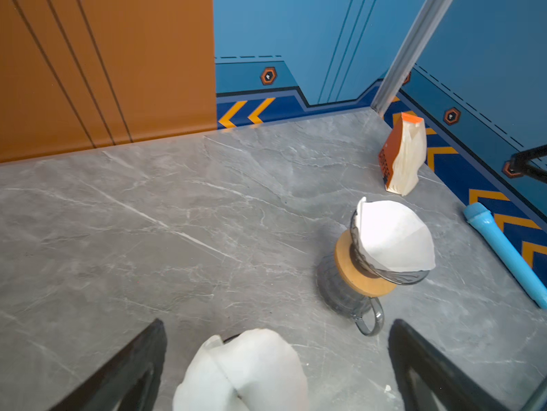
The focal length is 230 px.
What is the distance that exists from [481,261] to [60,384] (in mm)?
773

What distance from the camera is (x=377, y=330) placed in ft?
1.14

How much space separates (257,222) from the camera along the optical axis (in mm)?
468

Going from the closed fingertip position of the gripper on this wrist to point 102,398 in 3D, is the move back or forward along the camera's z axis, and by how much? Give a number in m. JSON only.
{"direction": "back", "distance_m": 0.032}

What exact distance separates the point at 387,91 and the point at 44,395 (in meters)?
1.01

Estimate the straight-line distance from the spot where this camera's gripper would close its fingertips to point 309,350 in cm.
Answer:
31.6

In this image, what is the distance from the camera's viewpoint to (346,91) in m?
0.73

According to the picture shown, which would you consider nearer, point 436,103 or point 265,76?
point 265,76

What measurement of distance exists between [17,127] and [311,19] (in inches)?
24.40

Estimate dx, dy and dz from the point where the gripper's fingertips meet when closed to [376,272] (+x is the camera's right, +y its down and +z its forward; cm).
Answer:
(12.3, 2.7, 18.2)

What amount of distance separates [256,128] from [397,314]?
20.13 inches

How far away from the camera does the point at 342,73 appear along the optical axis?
0.67 metres

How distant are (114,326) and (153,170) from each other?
0.28 metres

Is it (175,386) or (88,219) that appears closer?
(175,386)

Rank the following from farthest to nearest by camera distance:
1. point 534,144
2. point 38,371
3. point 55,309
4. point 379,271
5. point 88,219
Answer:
point 534,144 → point 88,219 → point 55,309 → point 38,371 → point 379,271

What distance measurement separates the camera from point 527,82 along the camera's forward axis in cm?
49.8

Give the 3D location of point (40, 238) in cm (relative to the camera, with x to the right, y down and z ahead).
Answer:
(-37.7, 5.0, 38.3)

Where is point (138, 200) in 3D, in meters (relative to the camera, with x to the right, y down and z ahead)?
(-0.259, -0.009, 0.450)

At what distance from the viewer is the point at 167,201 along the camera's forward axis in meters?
0.46

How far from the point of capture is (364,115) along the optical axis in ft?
2.48

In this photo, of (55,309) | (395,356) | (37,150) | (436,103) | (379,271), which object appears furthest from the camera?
(436,103)

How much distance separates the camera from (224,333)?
35.5 cm

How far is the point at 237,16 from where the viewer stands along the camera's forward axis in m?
0.45

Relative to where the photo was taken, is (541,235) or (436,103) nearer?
(541,235)

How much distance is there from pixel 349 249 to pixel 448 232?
0.37m

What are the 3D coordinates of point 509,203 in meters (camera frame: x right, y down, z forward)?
(0.606, -0.005, 0.574)

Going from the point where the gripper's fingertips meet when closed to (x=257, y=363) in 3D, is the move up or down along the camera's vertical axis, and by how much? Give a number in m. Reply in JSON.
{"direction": "down", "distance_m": 0.077}
